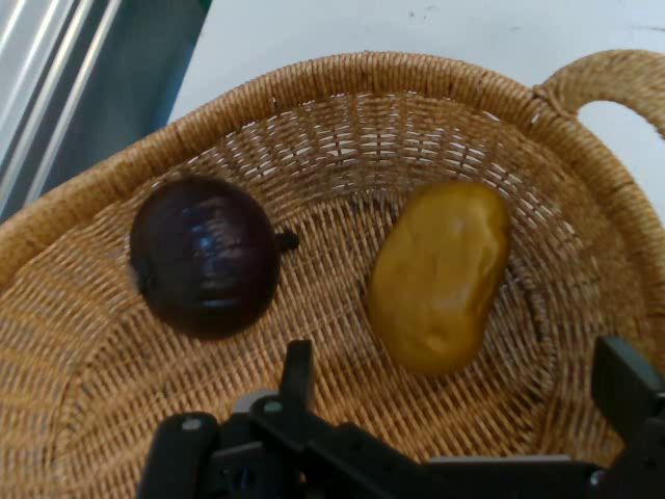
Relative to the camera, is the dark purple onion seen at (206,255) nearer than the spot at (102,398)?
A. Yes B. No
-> A
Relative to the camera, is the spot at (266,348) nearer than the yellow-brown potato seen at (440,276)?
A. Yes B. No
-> B
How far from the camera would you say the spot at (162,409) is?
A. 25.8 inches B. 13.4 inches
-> B
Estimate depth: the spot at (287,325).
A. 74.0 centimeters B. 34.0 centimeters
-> B
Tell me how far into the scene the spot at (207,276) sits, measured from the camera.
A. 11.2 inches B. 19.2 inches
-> A
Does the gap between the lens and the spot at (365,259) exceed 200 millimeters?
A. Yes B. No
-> A
